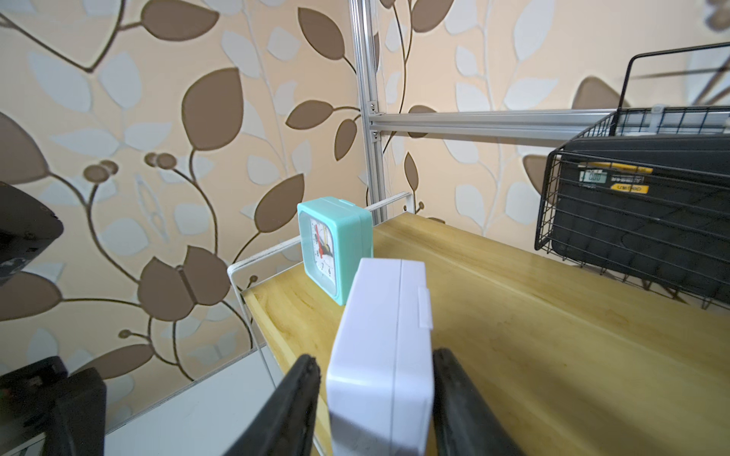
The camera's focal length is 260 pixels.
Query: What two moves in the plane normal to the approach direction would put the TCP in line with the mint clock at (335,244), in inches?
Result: Left 1.0 inches, up 0.1 inches
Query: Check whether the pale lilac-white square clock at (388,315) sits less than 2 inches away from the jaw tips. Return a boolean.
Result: True
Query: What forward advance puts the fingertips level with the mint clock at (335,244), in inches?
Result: Approximately 3.2 inches
